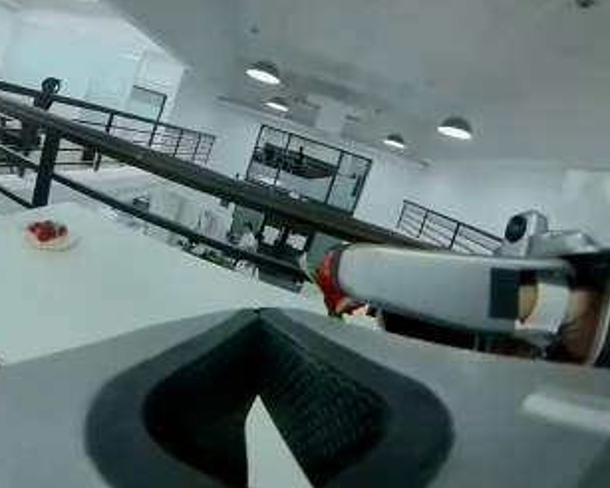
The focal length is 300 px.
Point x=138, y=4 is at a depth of 247 cm.
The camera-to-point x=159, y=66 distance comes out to 471 cm.
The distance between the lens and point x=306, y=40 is 450 cm.
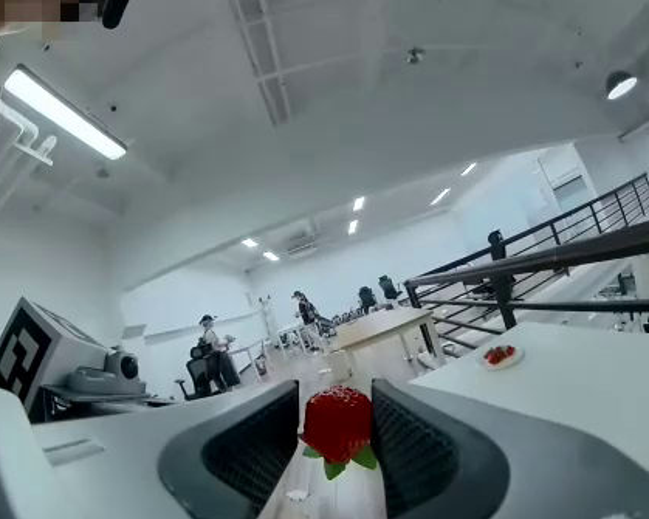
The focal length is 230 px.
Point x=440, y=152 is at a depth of 275 cm.
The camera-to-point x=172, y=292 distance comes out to 385 cm.
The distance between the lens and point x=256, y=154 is 275 cm.
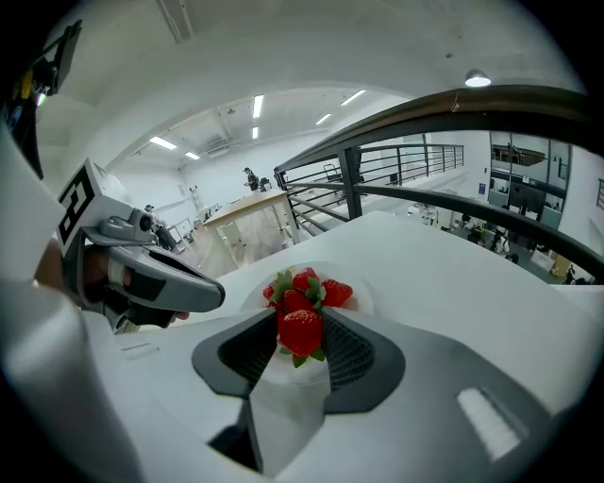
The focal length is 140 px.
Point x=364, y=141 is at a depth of 38 cm.
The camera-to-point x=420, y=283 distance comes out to 13 cm.
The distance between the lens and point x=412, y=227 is 22 cm.
